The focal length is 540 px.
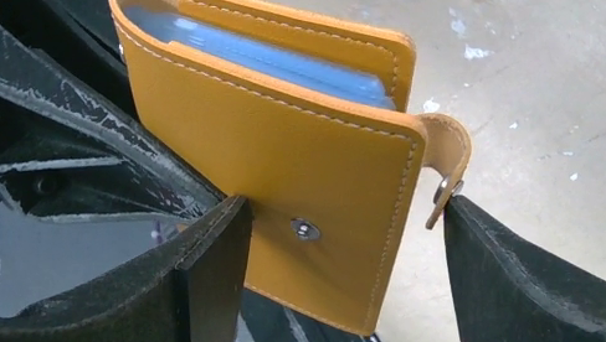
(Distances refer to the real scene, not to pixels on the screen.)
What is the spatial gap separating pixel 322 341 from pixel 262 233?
1.309 ft

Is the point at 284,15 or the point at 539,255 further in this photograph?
the point at 284,15

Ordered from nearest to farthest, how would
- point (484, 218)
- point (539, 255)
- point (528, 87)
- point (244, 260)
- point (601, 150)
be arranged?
point (539, 255)
point (484, 218)
point (244, 260)
point (601, 150)
point (528, 87)

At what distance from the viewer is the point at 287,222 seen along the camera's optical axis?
14.9cm

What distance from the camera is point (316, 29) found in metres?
0.12

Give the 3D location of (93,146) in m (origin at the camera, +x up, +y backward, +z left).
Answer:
(0.007, -0.162, 0.060)

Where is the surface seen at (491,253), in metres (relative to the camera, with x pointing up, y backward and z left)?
(-0.015, -0.099, -0.035)

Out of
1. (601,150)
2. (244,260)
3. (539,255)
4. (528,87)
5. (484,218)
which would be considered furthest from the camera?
(528,87)

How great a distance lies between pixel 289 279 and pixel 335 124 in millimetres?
71

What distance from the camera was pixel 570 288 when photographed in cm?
8.0

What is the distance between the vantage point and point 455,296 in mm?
133

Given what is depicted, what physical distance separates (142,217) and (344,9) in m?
0.50

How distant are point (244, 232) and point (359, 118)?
5.1 cm

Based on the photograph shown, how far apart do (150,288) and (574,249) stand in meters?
0.44

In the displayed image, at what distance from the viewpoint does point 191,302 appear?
3.87 inches

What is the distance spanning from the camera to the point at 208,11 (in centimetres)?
12.8

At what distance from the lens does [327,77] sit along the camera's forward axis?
0.399 feet

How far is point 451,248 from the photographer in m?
0.14

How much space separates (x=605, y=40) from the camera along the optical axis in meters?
0.46

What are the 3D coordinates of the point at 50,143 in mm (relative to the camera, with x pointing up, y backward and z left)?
(9, -170, 76)

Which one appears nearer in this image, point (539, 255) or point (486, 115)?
point (539, 255)

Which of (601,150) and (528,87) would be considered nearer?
(601,150)

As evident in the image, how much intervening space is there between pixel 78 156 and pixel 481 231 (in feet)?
0.38
